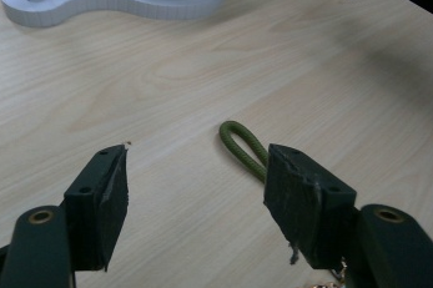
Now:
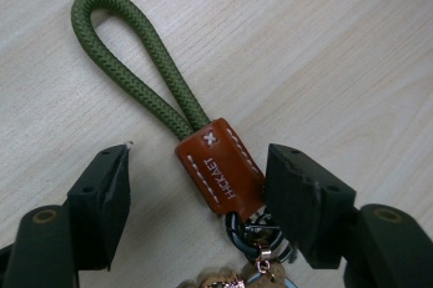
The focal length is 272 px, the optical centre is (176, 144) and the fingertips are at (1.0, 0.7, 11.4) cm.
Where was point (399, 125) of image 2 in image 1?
[407, 200]
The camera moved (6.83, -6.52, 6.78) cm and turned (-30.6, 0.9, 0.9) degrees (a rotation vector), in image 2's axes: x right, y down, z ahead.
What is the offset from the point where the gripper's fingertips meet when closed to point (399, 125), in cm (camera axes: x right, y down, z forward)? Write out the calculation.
In image 1: (407, 200)
Lens distortion: small
With the camera's turn undone = (407, 200) rotated by (30.6, -0.9, -0.9) degrees = (408, 47)
Shift in y = 47 - 125 = -78 px
Pixels from centre = 47 - 144 = -97 px
Depth = (focal length * move down - pixels from centre * move ahead) / shift = (272 * (-6.52) - (-97) * 6.78) / (-78) = (-1773.44 - (-657.66)) / (-78) = -1115.78 / (-78) = 14.3 cm
Right of the camera ≈ 11.9 cm
Down from the camera ≈ -1.0 cm
From the fingertips = (right, down, depth) - fingertips = (11.9, -1.0, 14.3) - (1.0, 0.7, 11.4) = (10.9, -1.7, 2.9) cm
Would closing now pinch that exact spot? no
